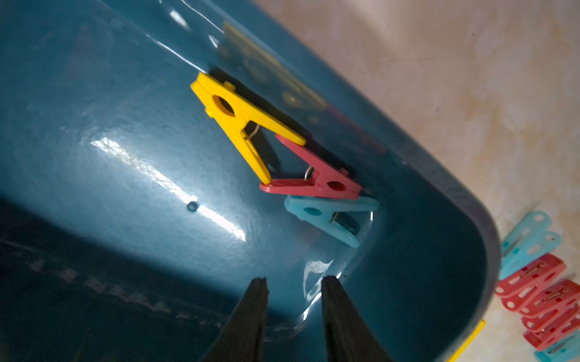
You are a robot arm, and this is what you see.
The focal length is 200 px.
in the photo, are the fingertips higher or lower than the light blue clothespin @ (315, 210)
lower

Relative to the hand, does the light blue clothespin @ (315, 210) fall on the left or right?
right

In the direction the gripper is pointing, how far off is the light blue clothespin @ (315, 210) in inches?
1.5 in

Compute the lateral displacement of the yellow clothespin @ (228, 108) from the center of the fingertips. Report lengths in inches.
left by 1.2 in

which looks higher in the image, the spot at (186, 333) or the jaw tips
the jaw tips

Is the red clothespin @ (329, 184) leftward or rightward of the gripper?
right

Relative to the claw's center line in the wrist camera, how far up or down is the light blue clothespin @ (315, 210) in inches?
up by 0.7 in

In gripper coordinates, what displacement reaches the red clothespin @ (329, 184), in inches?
right by 0.8 in; up by 1.4 in; forward by 1.5 in

